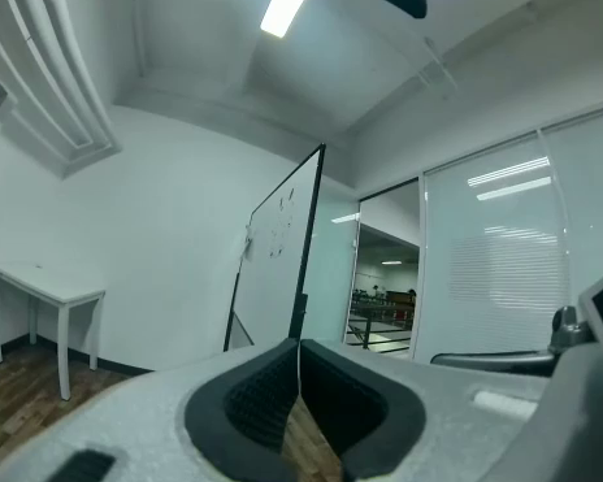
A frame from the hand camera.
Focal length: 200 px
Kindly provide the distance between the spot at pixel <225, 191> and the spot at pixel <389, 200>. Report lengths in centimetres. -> 224.3 centimetres.
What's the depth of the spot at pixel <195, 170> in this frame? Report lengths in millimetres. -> 1749 millimetres.
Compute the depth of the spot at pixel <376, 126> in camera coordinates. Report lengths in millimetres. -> 2612 millimetres.
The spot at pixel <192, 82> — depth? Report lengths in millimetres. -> 1891 millimetres.
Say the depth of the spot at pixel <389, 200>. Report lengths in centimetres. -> 275.2 centimetres.
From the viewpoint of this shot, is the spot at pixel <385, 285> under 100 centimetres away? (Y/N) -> N.
